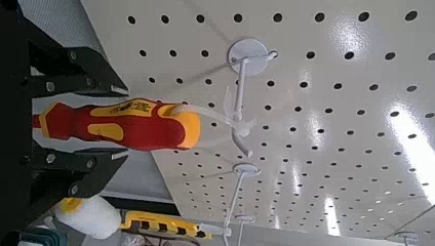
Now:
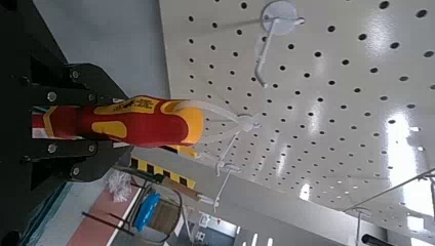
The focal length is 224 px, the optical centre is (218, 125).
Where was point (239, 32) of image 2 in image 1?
[208, 81]
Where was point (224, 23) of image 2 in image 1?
[189, 76]
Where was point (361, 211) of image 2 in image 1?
[406, 236]
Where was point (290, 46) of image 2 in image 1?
[270, 83]
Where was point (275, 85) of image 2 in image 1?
[265, 127]
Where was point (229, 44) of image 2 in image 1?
[201, 96]
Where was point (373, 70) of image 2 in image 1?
[373, 87]
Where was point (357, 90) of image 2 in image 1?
[361, 112]
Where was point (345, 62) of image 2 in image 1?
[337, 86]
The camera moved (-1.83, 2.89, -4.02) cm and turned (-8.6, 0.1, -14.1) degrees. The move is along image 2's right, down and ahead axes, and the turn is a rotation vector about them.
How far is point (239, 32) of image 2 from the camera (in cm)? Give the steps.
In image 1: (208, 81)
Lens distortion: small
Corrected for the turn = (208, 81) rotated by (8.6, -0.1, 14.1) degrees = (223, 44)
Shift in x = 223 − 239 = -16 px
Pixels from centre = 223 − 218 = 5 px
Depth = (focal length × move right − pixels from centre × move ahead) ÷ shift = (224 × (-1.83) − 5 × (-4.02)) ÷ (-16) = (-409.92 − (-20.1)) ÷ (-16) = -389.82 ÷ (-16) = 24.4 cm
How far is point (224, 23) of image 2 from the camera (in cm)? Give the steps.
In image 1: (189, 76)
Lens distortion: small
Corrected for the turn = (189, 76) rotated by (8.6, -0.1, 14.1) degrees = (205, 34)
Shift in x = 205 − 224 = -19 px
Pixels from centre = 205 − 218 = -13 px
Depth = (focal length × move right − pixels from centre × move ahead) ÷ shift = (224 × (-1.83) − (-13) × (-4.02)) ÷ (-19) = (-409.92 − 52.26) ÷ (-19) = -462.18 ÷ (-19) = 24.3 cm
